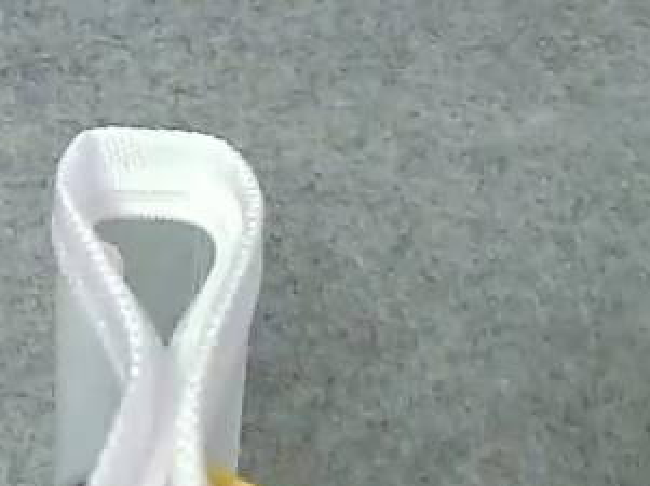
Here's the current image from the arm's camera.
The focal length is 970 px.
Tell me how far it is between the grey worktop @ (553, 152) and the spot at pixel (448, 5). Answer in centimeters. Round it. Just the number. 10
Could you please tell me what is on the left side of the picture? A white looped band
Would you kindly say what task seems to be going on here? It isn't clear from this photo what task is going on, as only a white loop over a grey surface can be seen.
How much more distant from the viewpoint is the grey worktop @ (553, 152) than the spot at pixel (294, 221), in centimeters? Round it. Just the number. 8
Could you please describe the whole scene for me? A white looped band with textured, stitched-looking edges stands out against a speckled grey surface. Its two sides come together towards the bottom left, where a small bit of yellow is also visible at the edge of the picture. The rest of the surface looks empty.
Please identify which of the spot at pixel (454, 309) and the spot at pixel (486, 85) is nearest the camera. spot at pixel (454, 309)
